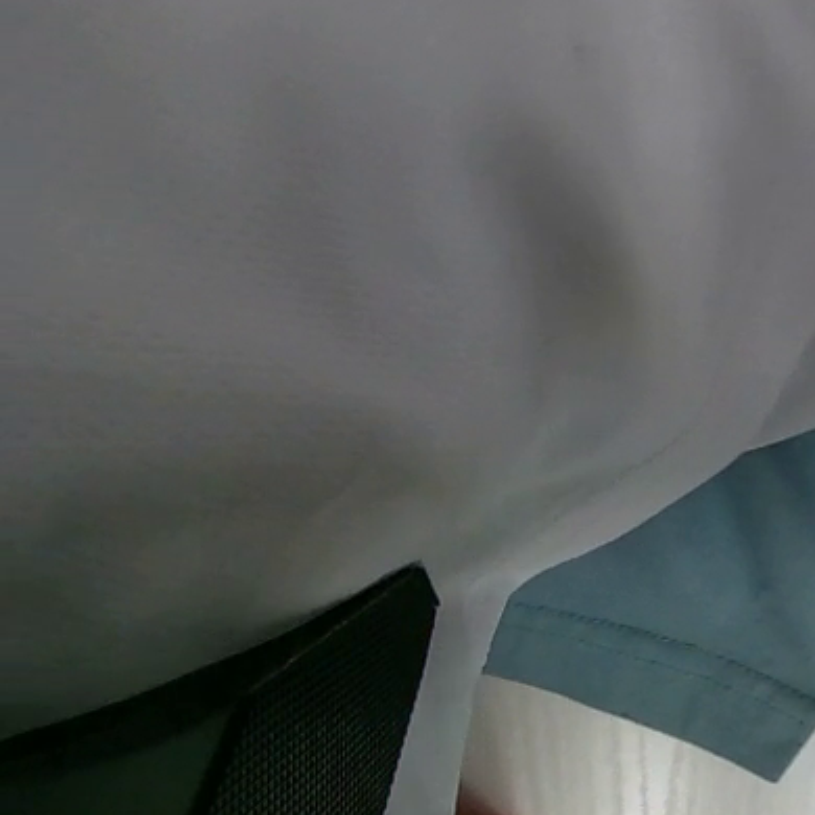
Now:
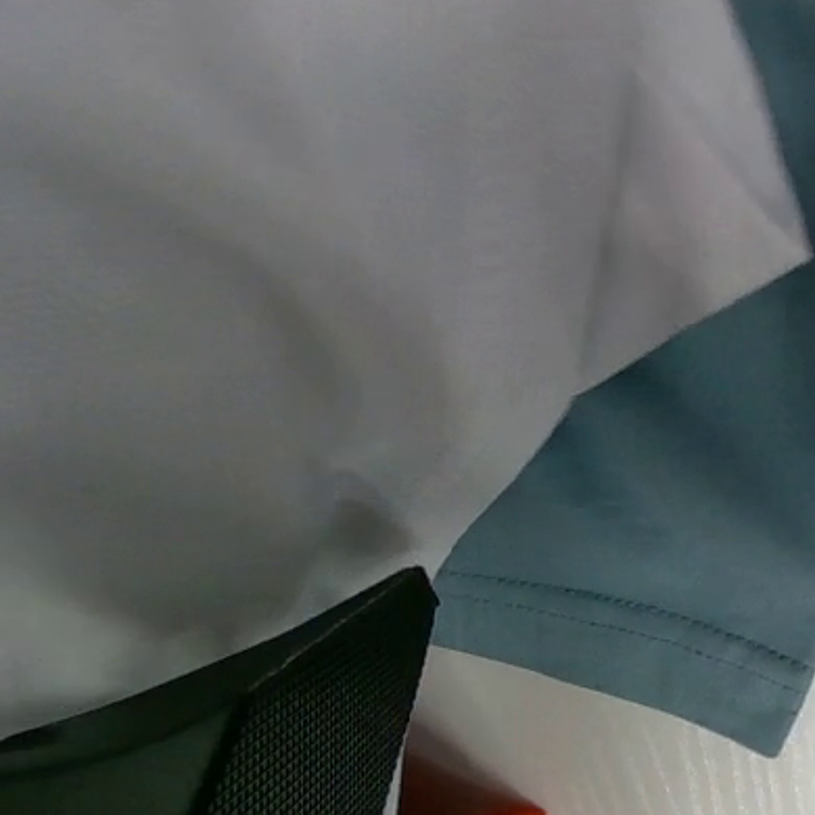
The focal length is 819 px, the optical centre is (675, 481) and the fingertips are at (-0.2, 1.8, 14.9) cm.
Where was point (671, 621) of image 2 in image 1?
[708, 659]
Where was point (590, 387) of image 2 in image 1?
[762, 446]
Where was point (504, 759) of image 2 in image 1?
[499, 780]
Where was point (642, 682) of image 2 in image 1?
[668, 711]
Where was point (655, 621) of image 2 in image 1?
[693, 658]
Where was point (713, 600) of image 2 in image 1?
[753, 644]
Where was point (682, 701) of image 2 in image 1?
[700, 729]
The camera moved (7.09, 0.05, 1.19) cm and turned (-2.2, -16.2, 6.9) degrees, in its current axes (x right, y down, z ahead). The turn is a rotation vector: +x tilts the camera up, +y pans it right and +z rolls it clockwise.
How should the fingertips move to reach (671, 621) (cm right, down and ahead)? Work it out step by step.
Match in image 1: (708, 659)
Lens distortion: small
Corrected for the turn = (708, 659) rotated by (2.2, 16.2, -6.9) degrees = (968, 615)
Parallax in x = 968 - 671 = 297 px
Pixels from centre = 968 - 675 = 293 px
Depth = (focal length * move right - pixels from centre * move ahead) / parallax = (819 * 7.09 - 293 * 1.19) / 297 = (5806.71 - 348.67) / 297 = 5458.04 / 297 = 18.4 cm
Right of the camera = (x - centre x) * depth / focal length = (671 - 675) * 18.4 / 819 = -0.1 cm
Down from the camera = (y - centre y) * depth / focal length = (621 - 481) * 18.4 / 819 = 3.1 cm
Offset = (right, down, depth) - fingertips = (-0.1, 3.1, 18.4) - (-0.2, 1.8, 14.9) = (0.1, 1.3, 3.5) cm
Is that point where the fingertips would close? no
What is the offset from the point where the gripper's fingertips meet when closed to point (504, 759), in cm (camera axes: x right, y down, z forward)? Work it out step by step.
Match in image 1: (499, 780)
Lens distortion: small
Corrected for the turn = (499, 780) rotated by (2.2, 16.2, -6.9) degrees = (768, 745)
Parallax in x = 768 - 504 = 264 px
Pixels from centre = 768 - 675 = 93 px
Depth = (focal length * move right - pixels from centre * move ahead) / parallax = (819 * 7.09 - 93 * 1.19) / 264 = (5806.71 - 110.67) / 264 = 5696.04 / 264 = 21.6 cm
Right of the camera = (x - centre x) * depth / focal length = (504 - 675) * 21.6 / 819 = -4.5 cm
Down from the camera = (y - centre y) * depth / focal length = (759 - 481) * 21.6 / 819 = 7.3 cm
Offset = (right, down, depth) - fingertips = (-4.5, 7.3, 21.6) - (-0.2, 1.8, 14.9) = (-4.3, 5.5, 6.7) cm
Is that point where the fingertips would close? no
